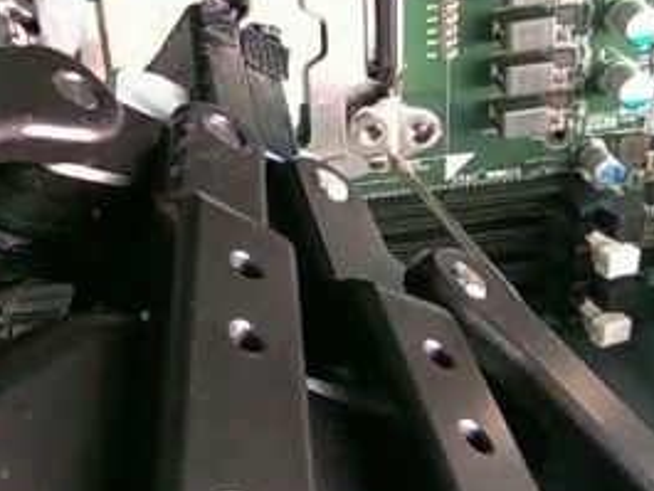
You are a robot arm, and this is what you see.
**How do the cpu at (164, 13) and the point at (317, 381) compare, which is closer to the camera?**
Between the cpu at (164, 13) and the point at (317, 381), the lens is nearest to the point at (317, 381).

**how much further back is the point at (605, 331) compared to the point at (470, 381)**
The range offset of the point at (605, 331) beyond the point at (470, 381) is 5.6 inches.

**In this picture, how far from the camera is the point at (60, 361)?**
The camera sees the point at (60, 361) at a depth of 3.3 inches.

